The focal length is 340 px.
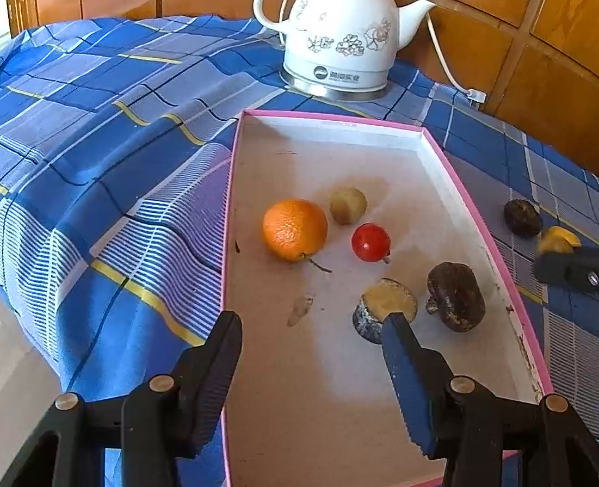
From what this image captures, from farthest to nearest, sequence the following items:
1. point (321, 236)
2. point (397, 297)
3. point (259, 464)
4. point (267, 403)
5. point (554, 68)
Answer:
point (554, 68) > point (321, 236) > point (397, 297) > point (267, 403) > point (259, 464)

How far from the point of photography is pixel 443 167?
0.281 m

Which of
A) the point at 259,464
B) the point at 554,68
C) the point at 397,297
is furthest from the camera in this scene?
the point at 554,68

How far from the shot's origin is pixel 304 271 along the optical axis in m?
0.219

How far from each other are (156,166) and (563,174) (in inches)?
21.76

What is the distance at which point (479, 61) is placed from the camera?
442 millimetres

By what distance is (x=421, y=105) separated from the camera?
1.405 ft

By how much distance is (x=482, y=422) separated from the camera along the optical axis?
0.060m

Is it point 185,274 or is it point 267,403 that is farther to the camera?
point 185,274

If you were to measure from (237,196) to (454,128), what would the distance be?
0.315 meters

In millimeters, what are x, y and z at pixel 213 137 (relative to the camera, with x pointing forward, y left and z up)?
(302, 83, 100)

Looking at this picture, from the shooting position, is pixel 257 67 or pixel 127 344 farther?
pixel 257 67

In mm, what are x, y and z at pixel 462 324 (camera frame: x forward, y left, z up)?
(180, -97, -49)

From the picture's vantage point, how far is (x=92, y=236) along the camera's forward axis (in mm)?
206

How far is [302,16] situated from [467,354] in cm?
39.7

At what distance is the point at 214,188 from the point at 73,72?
16.79 inches

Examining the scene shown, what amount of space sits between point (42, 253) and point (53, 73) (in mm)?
444

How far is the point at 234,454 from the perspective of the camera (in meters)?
0.141

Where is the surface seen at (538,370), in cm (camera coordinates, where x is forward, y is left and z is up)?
(15.9, -14.9, -8.2)

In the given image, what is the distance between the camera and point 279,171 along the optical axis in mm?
282

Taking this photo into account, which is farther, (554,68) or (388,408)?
(554,68)

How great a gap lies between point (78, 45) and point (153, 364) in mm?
682

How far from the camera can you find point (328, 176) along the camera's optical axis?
0.936ft
